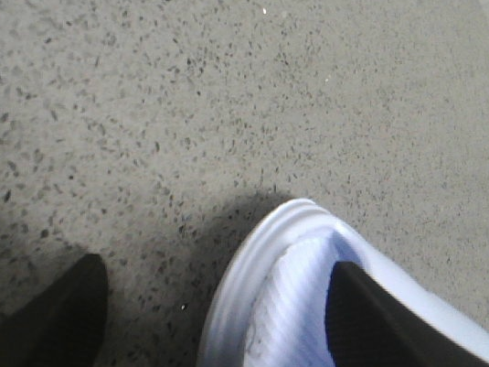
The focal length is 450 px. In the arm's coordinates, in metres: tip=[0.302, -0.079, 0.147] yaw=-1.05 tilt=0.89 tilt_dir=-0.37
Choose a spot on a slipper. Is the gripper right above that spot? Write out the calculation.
Slipper: pixel (279, 300)
Where the gripper would land: (142, 279)
Offset right in the picture ~ 0.039 m
Offset up in the picture ~ -0.006 m
Picture right, in the arm's axes = (cos(yaw), sin(yaw)) = (cos(-1.05), sin(-1.05)) = (0.498, -0.867)
Picture up, in the arm's axes = (-sin(yaw), cos(yaw)) = (0.867, 0.498)
Move = offset right * picture right + offset up * picture up = 0.039 * (0.498, -0.867) + (-0.006) * (0.867, 0.498) = (0.014, -0.037) m
Target = tip + move = (0.302, -0.079) + (0.014, -0.037) = (0.316, -0.116) m
Length of the move = sqrt(0.014**2 + (-0.037)**2) = 0.040 m
Lined up (within 0.02 m)? 0.040 >= 0.02, so no
